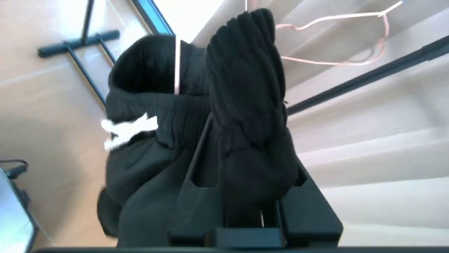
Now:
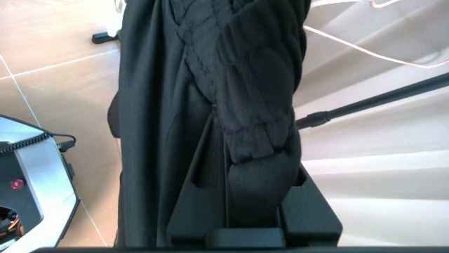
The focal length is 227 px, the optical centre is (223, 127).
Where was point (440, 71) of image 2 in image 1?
[370, 67]
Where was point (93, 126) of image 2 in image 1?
[48, 147]
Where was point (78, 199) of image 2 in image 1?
[35, 228]
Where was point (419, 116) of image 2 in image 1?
[359, 107]
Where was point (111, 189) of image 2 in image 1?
[76, 209]
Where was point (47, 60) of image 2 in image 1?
out of view
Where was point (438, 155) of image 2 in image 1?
[377, 141]
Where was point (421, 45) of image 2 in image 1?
[353, 44]
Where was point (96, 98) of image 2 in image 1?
[49, 117]
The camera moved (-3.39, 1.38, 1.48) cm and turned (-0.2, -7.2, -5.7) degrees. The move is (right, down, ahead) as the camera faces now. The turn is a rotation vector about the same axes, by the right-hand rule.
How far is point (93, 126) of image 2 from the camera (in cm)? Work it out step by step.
Same point in image 1: (48, 147)
Lens distortion: small
Corrected for the turn = (48, 147) rotated by (0.2, 7.2, 5.7) degrees = (89, 130)
Parallax in x = 89 - 93 = -4 px, too small to triangulate
Estimated depth ≈ 101.4 cm
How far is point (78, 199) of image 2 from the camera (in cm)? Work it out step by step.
Same point in image 1: (35, 228)
Lens distortion: small
Corrected for the turn = (35, 228) rotated by (0.2, 7.2, 5.7) degrees = (71, 202)
Parallax in x = 71 - 78 = -7 px, too small to triangulate
Estimated depth ≈ 73.6 cm
